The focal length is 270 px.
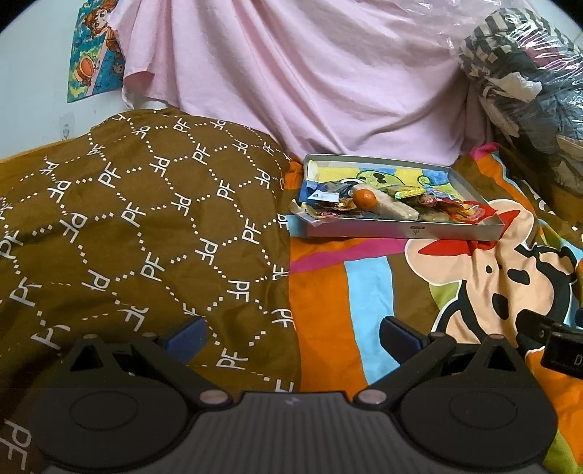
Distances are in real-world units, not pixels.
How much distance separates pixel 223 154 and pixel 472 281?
1.437 feet

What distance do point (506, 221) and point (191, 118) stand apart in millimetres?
606

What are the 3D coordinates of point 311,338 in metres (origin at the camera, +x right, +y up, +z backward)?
(0.018, -0.088, -0.270)

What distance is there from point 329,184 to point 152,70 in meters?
0.499

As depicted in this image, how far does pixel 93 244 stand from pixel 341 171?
485 millimetres

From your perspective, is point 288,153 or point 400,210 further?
point 288,153

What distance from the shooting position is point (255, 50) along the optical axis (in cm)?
47.3

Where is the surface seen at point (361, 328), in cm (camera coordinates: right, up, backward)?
(7.7, -8.5, -29.1)

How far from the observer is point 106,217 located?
0.781 ft

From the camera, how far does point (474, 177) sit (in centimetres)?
50.2

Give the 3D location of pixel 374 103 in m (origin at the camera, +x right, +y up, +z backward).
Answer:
(0.186, 0.343, -0.534)

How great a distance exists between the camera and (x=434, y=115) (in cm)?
57.5

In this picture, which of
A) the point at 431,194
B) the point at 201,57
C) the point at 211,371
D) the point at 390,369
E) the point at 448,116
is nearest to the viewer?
the point at 211,371

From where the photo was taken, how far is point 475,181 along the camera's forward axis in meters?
0.492

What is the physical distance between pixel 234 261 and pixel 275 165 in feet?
0.714

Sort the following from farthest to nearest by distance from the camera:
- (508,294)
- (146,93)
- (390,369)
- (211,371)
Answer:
(146,93) > (508,294) > (390,369) > (211,371)

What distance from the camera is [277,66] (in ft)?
1.608

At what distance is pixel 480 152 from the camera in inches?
19.86

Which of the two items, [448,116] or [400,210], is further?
[448,116]

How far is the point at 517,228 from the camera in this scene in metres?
0.366

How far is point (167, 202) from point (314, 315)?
229 millimetres

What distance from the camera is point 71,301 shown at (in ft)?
0.517

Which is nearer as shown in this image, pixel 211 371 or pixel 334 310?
pixel 211 371
